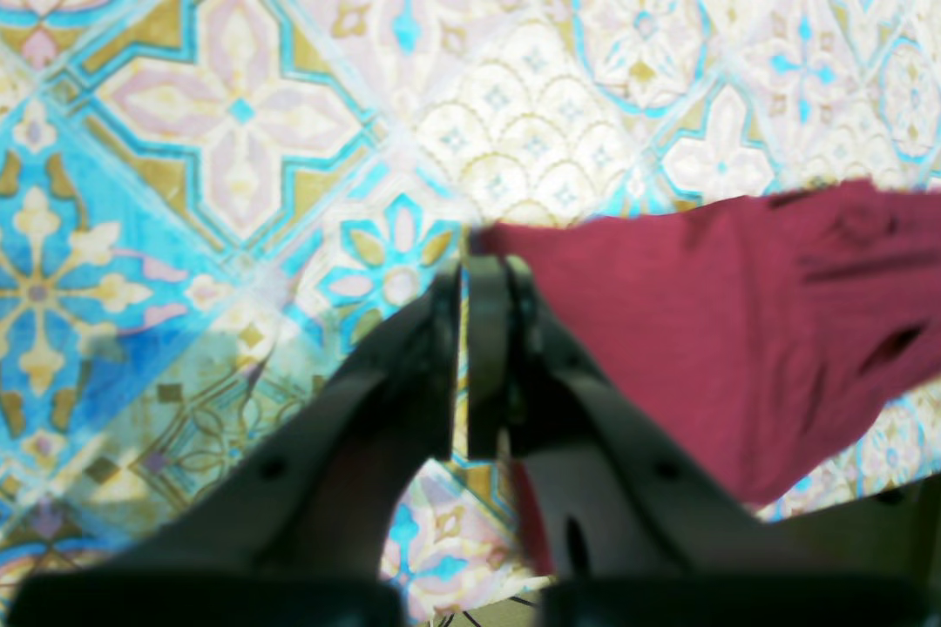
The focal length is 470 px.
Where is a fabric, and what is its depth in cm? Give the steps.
Position in the image: (807, 299)
Edge pixels: (750, 197), (785, 492)
Size in pixels = √((785 − 750)² + (492 − 197)²) = 297 px
Real size ≈ 17.4 cm
Depth = focal length × real size ÷ size in pixels = 470 × 17.4 ÷ 297 = 27.5 cm
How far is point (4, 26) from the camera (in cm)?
14.7
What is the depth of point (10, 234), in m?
0.152
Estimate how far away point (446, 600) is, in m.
0.221
